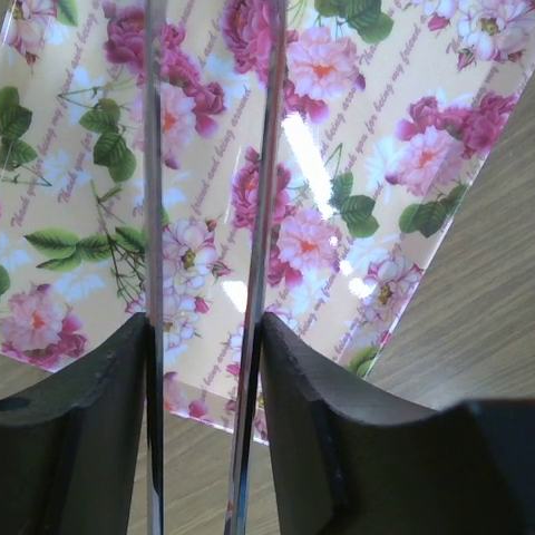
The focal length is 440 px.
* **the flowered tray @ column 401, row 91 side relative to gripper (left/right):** Right.
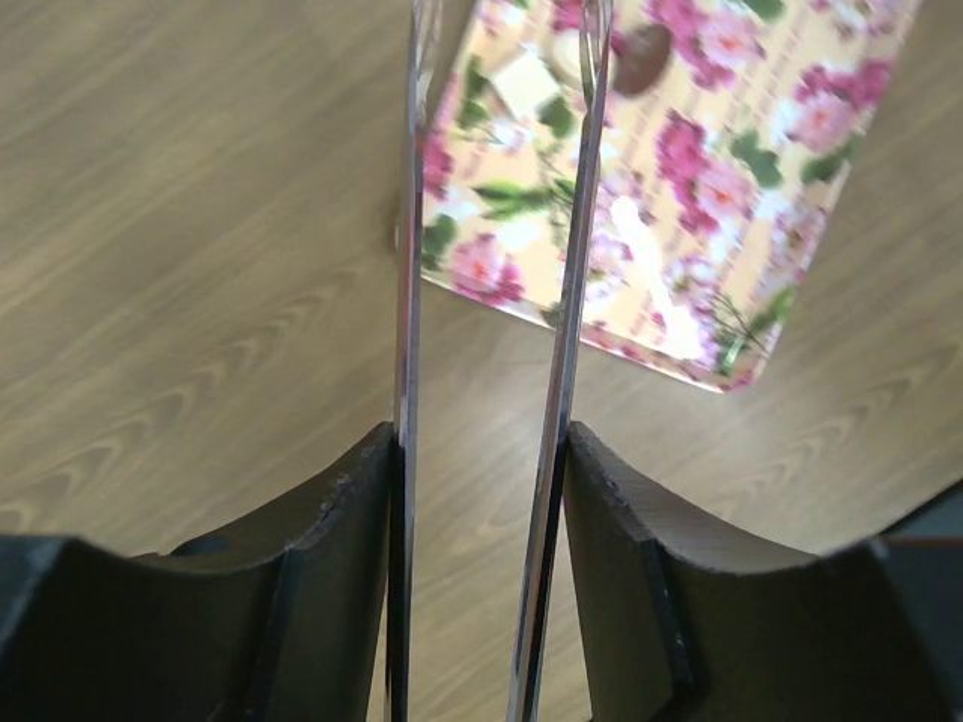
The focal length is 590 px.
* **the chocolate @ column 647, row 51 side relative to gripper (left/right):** Right.
